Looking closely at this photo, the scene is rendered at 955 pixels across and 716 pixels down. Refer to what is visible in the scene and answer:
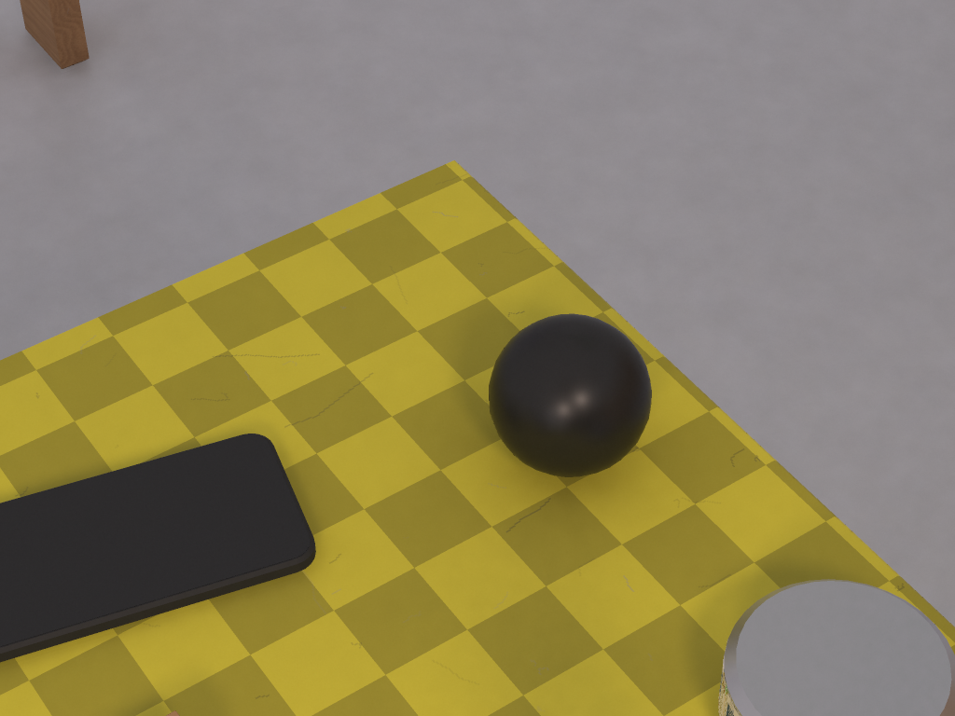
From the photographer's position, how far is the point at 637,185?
2.179m

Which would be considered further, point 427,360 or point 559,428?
point 427,360

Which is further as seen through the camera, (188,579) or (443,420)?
(443,420)

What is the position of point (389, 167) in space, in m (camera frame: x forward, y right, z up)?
(2.204, -0.095, 0.206)

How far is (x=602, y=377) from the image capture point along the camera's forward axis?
0.803 m

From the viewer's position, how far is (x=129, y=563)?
805 millimetres

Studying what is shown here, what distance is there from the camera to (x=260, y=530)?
0.817 metres

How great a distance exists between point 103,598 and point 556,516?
18.4 centimetres

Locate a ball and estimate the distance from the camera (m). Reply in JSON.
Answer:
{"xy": [570, 395], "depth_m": 0.800}

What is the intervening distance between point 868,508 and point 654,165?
518 mm

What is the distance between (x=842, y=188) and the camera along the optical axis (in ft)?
7.125

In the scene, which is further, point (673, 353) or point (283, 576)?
point (673, 353)

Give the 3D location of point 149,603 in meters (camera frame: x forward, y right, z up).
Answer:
(0.791, -0.127, -0.095)

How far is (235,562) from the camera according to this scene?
2.640 feet

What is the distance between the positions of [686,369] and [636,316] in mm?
88

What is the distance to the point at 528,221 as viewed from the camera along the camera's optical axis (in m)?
2.139

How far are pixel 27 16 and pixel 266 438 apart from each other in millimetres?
1622

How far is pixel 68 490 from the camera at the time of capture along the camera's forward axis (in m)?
0.832
